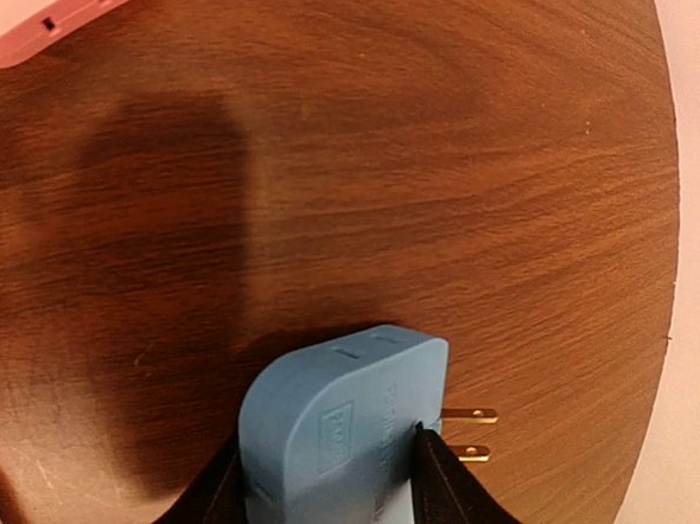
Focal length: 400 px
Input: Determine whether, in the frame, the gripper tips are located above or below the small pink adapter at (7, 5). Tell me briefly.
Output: In the frame, the gripper tips are below the small pink adapter at (7, 5).
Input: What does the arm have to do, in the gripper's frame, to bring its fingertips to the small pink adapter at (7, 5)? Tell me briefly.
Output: 6.2 cm to the left, 10.7 cm up and 0.1 cm forward in the gripper frame.
